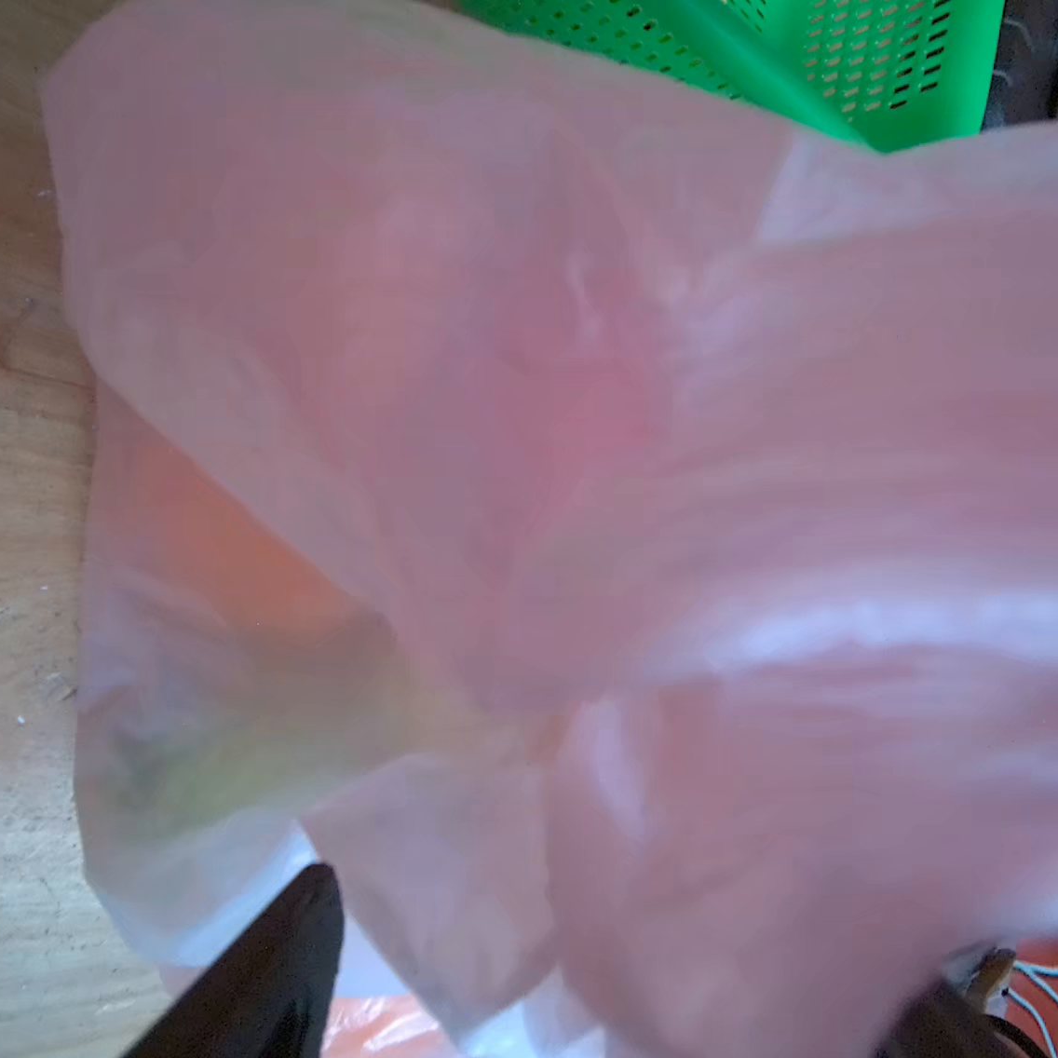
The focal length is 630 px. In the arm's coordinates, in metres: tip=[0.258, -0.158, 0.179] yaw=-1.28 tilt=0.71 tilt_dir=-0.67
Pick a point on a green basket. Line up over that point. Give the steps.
Green basket: pixel (874, 72)
Going straight down, the gripper lands at: (303, 657)
Gap right in the image ≈ 0.250 m
Gap up in the image ≈ 0.240 m
Image right, in the arm's axes = (cos(yaw), sin(yaw)) = (cos(-1.28), sin(-1.28)) = (0.287, -0.958)
Image up, in the arm's axes = (-sin(yaw), cos(yaw)) = (0.958, 0.287)
Move = gap right * image right + gap up * image up = 0.250 * (0.287, -0.958) + 0.240 * (0.958, 0.287) = (0.302, -0.171) m
Target = tip + move = (0.258, -0.158) + (0.302, -0.171) = (0.560, -0.329) m
Distance to move = sqrt(0.302^2 + (-0.171)^2) = 0.347 m
Already lined up (within 0.02 m)? 0.347 >= 0.02, so no
